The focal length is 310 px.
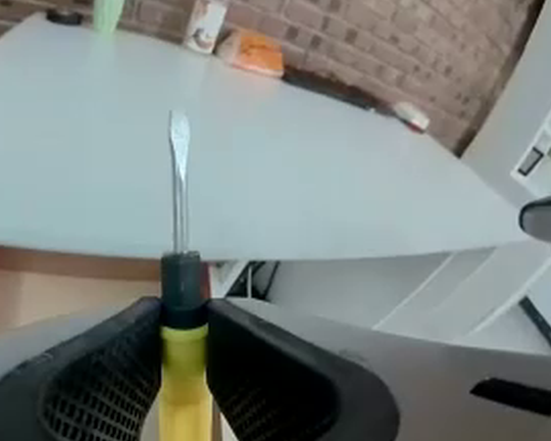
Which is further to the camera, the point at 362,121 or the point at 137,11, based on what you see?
the point at 362,121

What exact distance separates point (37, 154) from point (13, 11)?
0.566 m

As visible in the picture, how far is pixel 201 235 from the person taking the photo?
218 mm

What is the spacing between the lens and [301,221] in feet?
0.971

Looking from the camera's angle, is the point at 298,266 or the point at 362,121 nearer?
the point at 362,121

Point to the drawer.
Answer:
[43,297]

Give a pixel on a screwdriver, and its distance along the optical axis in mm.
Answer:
(182, 405), 117 mm

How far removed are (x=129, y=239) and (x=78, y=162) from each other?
84 millimetres

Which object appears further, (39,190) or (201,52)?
(201,52)

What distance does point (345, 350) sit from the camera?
8.5 centimetres

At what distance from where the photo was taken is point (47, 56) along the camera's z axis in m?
0.298

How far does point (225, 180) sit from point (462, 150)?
1.587m

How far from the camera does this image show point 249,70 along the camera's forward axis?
656mm

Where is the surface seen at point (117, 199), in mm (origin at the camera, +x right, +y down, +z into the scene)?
(-111, -12, 200)

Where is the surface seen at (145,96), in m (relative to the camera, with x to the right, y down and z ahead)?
(-0.156, -0.152, 0.338)

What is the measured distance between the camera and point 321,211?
1.080ft

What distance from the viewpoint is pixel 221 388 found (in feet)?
0.366

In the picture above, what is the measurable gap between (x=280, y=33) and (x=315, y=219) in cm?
63.4

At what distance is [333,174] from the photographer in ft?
1.365
